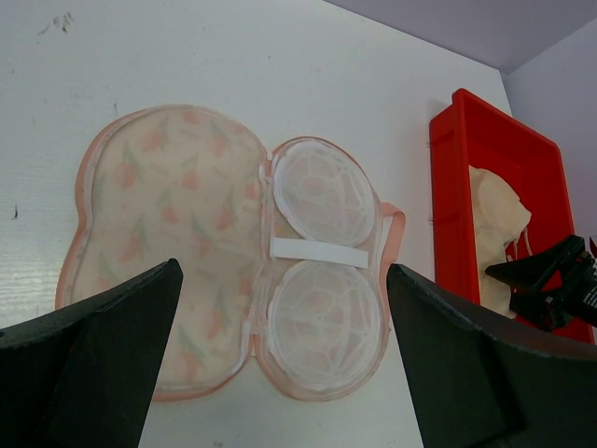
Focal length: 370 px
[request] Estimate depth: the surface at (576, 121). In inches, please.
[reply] Looks like 29.4 in.
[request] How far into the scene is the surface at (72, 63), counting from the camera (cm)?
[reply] Roughly 37.8 cm from the viewpoint.
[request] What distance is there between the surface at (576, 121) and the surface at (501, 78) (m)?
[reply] My estimate is 0.186 m.
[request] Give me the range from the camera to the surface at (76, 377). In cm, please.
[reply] Its depth is about 8.1 cm.
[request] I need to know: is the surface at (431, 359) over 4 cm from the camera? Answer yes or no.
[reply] Yes.
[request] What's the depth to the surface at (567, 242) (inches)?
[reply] Approximately 19.6 in.
